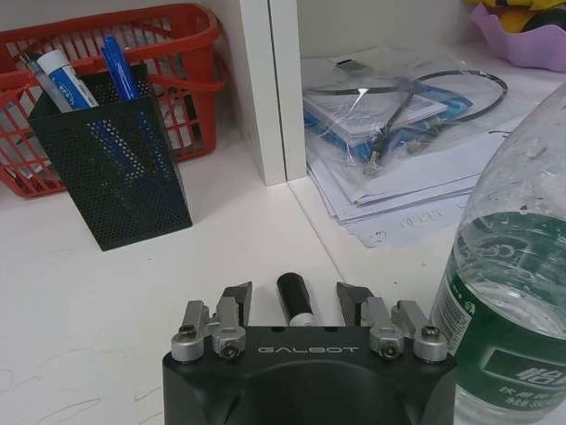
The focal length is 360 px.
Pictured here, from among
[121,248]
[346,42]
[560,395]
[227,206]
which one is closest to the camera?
[560,395]

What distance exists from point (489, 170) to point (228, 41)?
252 mm

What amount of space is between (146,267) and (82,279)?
1.81 inches

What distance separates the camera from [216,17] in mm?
335

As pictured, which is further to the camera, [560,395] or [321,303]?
[321,303]

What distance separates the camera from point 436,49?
550 millimetres

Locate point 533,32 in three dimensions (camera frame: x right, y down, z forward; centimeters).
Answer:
(28.6, -20.5, 41.5)

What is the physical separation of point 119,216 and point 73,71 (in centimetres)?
10.3

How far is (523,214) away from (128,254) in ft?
0.822

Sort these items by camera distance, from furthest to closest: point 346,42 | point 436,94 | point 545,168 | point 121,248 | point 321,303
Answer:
point 346,42, point 436,94, point 121,248, point 321,303, point 545,168

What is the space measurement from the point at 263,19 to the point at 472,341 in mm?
217

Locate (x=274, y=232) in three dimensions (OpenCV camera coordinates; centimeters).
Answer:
(-0.7, 1.5, 27.5)

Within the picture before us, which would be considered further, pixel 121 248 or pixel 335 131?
pixel 335 131

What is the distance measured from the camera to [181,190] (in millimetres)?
268

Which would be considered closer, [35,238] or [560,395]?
[560,395]

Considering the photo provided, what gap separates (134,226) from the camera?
271mm

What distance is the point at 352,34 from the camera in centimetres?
50.7

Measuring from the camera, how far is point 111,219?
0.261 meters

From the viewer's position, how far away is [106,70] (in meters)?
0.270

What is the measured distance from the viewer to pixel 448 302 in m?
0.144

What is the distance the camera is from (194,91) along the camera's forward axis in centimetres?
30.9

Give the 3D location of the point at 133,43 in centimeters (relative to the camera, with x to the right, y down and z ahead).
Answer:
(-17.5, -19.7, 41.7)

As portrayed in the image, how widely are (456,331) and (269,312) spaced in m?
0.111
